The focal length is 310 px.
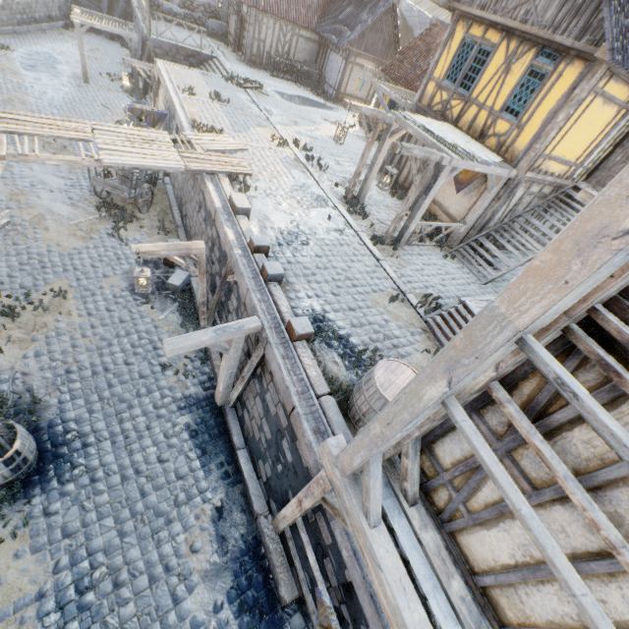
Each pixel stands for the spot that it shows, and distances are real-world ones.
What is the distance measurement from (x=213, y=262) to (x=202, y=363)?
2.99 m

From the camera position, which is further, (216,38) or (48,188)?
(216,38)

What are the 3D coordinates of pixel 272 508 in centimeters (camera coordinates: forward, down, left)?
(645, 398, 86)

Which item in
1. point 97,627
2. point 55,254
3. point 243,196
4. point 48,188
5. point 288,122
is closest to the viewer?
point 97,627

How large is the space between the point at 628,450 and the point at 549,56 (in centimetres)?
1197

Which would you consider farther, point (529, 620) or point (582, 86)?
point (582, 86)

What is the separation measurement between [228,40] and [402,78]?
15951 millimetres

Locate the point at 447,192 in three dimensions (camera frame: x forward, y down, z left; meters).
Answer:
(12.16, -4.73, -5.15)

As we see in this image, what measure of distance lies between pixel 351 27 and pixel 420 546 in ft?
86.5

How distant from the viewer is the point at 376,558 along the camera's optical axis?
334 centimetres

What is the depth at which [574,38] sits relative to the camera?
26.8 feet

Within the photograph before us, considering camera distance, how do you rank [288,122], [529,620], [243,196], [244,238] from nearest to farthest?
1. [529,620]
2. [244,238]
3. [243,196]
4. [288,122]

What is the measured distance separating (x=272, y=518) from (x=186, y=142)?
11.1 metres

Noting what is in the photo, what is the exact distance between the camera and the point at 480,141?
10.8m

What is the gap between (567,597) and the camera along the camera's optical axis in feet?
8.79

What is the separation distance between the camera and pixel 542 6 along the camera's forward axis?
344 inches

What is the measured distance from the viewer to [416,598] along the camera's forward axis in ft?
10.5

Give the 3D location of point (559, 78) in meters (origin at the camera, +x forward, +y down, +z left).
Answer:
(8.75, -6.58, -6.82)

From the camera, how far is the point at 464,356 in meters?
2.20

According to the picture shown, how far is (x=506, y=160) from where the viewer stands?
399 inches

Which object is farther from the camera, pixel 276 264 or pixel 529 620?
pixel 276 264

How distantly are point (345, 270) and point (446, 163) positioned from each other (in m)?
3.97

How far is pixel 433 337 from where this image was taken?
7.86 metres
